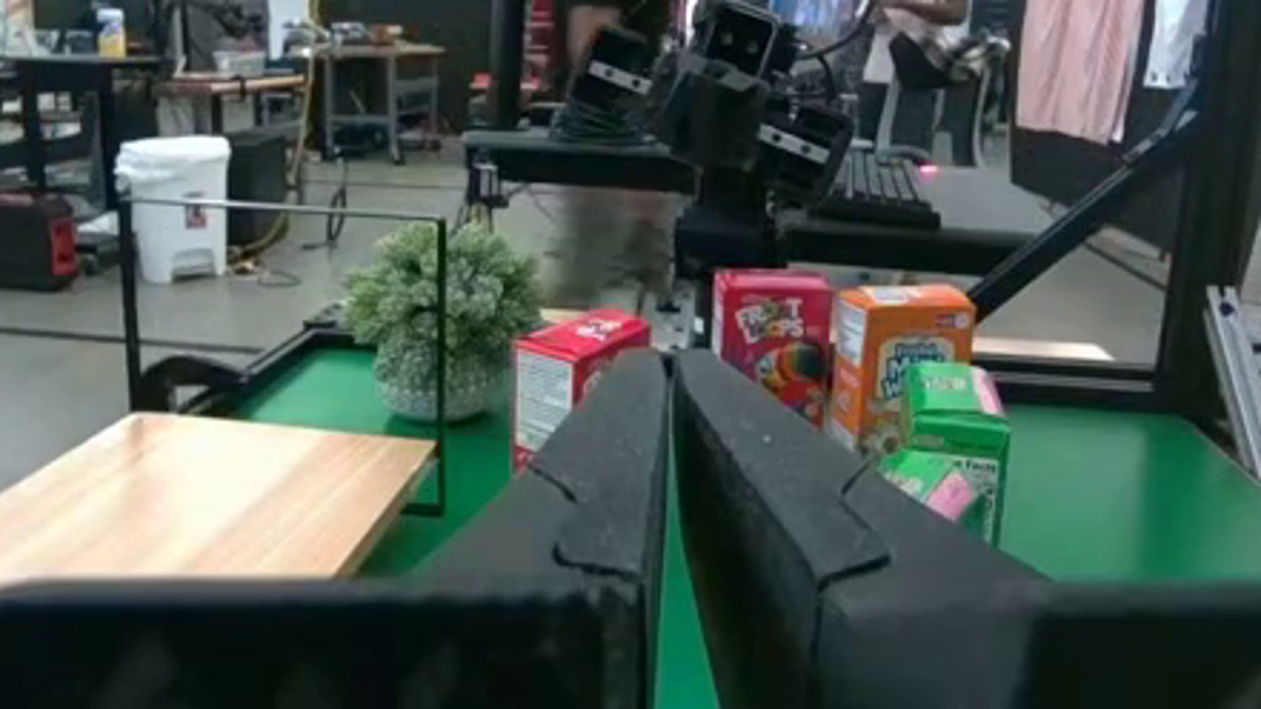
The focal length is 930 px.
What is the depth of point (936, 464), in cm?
34.0
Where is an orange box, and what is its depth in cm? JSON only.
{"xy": [905, 321], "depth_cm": 57.3}
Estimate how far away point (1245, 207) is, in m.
0.690
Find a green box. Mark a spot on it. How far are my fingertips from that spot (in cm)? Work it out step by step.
Where the fingertips would meet: pixel (672, 388), depth: about 11.0 cm
Green box: pixel (956, 421), depth: about 39.6 cm
Ahead = object depth - fingertip depth = 39.6 - 11.0 = 28.6 cm
Right of the fingertips: about 14.9 cm
Down from the fingertips: about 6.5 cm
Total distance = sqrt(ahead^2 + right^2 + down^2) = sqrt(28.6^2 + 14.9^2 + 6.5^2) = 32.9 cm
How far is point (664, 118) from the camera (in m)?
0.557
